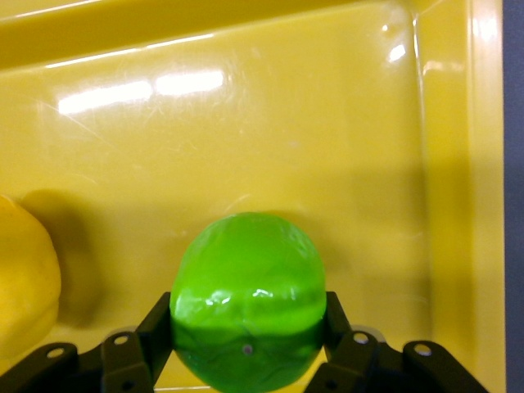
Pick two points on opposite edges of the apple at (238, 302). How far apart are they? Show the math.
True size ≈ 6.4 cm
Endpoints: (169, 302), (326, 302)
Size in pixels = 326 - 169 = 157 px
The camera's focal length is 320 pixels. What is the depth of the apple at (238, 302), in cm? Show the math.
Depth = focal length * true size / size in pixels = 320 * 6.4 / 157 = 13.0 cm
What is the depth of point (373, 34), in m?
0.157
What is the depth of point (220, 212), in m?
0.183
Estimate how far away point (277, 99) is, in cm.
16.8
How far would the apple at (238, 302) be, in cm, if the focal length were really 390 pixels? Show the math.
Depth = focal length * true size / size in pixels = 390 * 6.4 / 157 = 15.9 cm
